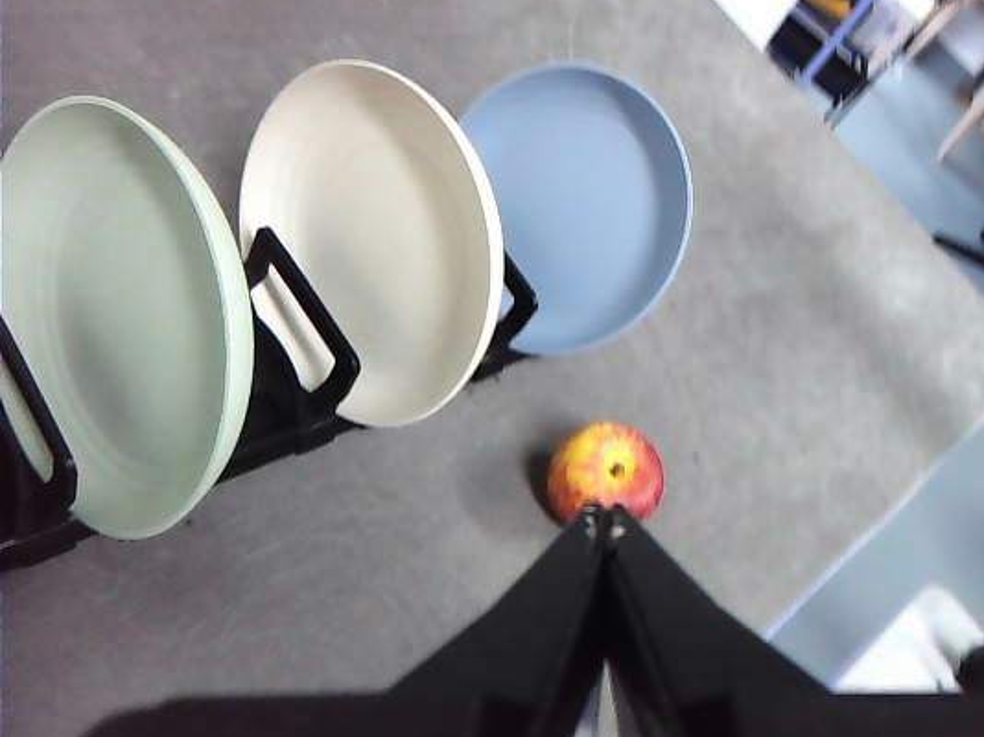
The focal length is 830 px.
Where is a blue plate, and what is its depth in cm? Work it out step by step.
Location: (590, 198)
Opposite edges: (572, 64), (585, 346)
Size in pixels = √((585 − 572)² + (346 − 64)²) = 282 px
Real size ≈ 18.3 cm
Depth = focal length × real size ÷ size in pixels = 830 × 18.3 ÷ 282 = 53.9 cm
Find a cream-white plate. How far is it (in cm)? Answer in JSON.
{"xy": [378, 234], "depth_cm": 46.3}
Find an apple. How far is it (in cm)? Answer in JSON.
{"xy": [607, 470], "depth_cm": 51.1}
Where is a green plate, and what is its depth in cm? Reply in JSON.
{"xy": [111, 308], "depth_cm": 40.4}
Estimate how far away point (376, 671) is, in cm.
45.1
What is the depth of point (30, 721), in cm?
37.6
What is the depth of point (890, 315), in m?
0.85
